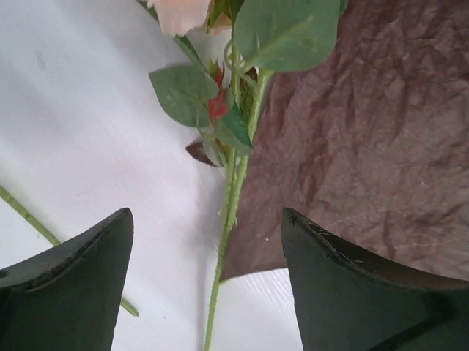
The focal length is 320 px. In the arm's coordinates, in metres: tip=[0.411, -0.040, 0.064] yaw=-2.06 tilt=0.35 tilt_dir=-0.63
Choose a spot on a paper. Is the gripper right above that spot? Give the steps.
Paper: at (396, 146)
Going straight down, the gripper lands at: (202, 164)
Gap right in the picture ≈ 0.119 m
Gap up in the picture ≈ 0.009 m
Picture right, in the arm's axes = (cos(yaw), sin(yaw)) = (cos(-2.06), sin(-2.06)) = (-0.470, -0.883)
Picture up, in the arm's axes = (-sin(yaw), cos(yaw)) = (0.883, -0.470)
Move = gap right × picture right + gap up × picture up = 0.119 × (-0.470, -0.883) + 0.009 × (0.883, -0.470) = (-0.048, -0.109) m
Goal = tip + move = (0.411, -0.040) + (-0.048, -0.109) = (0.363, -0.149) m
Distance to move = √((-0.048)² + (-0.109)²) = 0.119 m
Lined up (within 0.02 m)? 0.119 ≥ 0.02, so no
